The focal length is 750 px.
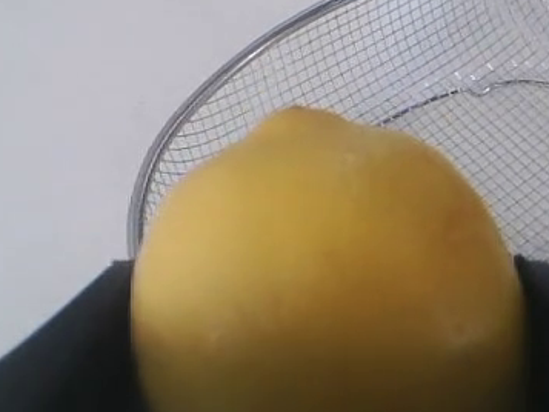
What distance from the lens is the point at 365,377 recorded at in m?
0.089

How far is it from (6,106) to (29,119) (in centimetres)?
1.8

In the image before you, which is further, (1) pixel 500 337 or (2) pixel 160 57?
(2) pixel 160 57

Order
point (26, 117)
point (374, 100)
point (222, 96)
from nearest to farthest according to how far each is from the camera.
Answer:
point (222, 96) → point (374, 100) → point (26, 117)

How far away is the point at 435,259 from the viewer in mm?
93

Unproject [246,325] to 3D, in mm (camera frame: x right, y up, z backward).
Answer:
(-3, -14, -91)

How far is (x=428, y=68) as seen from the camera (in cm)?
40.3

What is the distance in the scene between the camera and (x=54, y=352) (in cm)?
9.1

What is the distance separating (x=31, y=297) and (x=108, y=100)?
0.125 metres

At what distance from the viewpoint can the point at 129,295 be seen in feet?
0.346

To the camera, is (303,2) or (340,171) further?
(303,2)

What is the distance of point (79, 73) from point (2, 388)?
0.398m

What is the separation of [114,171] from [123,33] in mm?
105

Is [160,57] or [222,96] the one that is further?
[160,57]

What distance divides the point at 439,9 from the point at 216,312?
335 millimetres

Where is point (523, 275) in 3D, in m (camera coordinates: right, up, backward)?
(0.036, -0.010, -0.109)

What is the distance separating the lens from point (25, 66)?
46.5 centimetres

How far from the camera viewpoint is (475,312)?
93 mm

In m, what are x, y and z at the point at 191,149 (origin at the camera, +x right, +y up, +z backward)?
(-0.038, 0.026, -0.349)

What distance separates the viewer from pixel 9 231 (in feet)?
1.317

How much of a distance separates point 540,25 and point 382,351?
1.134 ft

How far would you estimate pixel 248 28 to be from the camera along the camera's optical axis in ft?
1.509

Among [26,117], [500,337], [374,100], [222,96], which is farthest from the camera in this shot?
[26,117]
